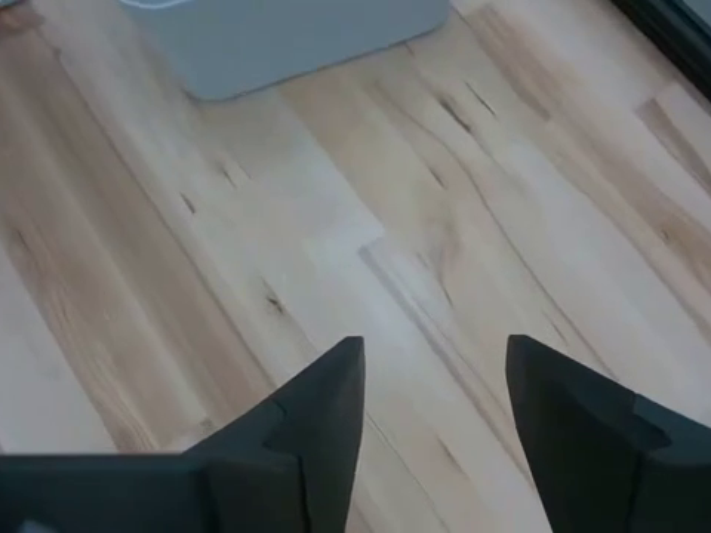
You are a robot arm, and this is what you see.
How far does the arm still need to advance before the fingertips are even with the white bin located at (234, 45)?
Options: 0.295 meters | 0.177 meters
0.177 meters
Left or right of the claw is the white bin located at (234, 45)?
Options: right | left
left
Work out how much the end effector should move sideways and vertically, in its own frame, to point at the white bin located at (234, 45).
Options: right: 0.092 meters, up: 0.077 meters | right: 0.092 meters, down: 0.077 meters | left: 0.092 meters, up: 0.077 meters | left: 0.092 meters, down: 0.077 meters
left: 0.092 meters, up: 0.077 meters
